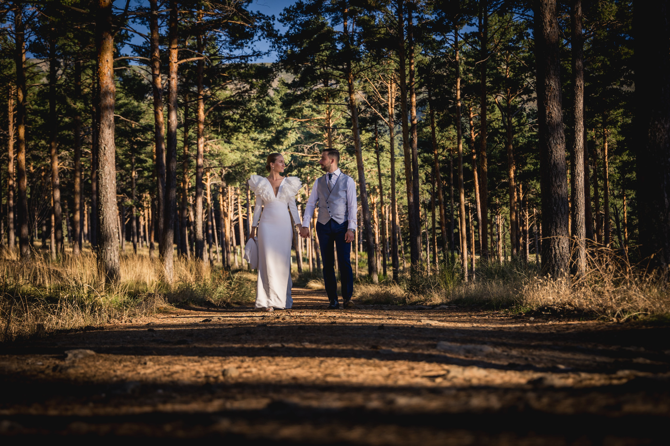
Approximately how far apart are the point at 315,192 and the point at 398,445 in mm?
5987

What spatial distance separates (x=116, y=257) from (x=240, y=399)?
7396 mm

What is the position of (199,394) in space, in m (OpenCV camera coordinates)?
(-0.75, 0.94, 2.19)

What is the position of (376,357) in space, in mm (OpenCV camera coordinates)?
(309, 993, 2926)

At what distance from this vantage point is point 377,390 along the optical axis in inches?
82.6

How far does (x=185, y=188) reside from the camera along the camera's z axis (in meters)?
21.4

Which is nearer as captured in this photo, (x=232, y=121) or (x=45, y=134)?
(x=232, y=121)

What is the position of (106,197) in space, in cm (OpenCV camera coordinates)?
(-477, -52, 828)

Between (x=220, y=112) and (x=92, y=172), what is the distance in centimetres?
1030

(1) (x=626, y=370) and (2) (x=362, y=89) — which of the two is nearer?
(1) (x=626, y=370)

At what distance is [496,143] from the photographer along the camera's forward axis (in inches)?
1155

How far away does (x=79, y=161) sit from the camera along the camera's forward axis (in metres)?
21.4

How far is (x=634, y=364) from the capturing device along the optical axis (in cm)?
257

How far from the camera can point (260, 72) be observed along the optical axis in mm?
18562

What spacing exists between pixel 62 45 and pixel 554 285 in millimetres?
20561

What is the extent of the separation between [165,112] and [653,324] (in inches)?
1226

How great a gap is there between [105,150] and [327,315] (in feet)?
20.0

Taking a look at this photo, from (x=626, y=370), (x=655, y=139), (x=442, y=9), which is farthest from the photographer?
(x=442, y=9)

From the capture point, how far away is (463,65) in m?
20.1

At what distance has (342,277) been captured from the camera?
6.94 meters

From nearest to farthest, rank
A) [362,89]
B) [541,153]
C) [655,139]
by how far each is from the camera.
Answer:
[655,139]
[541,153]
[362,89]

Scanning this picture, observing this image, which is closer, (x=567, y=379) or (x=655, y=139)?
(x=567, y=379)

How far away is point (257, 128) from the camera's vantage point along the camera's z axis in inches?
802
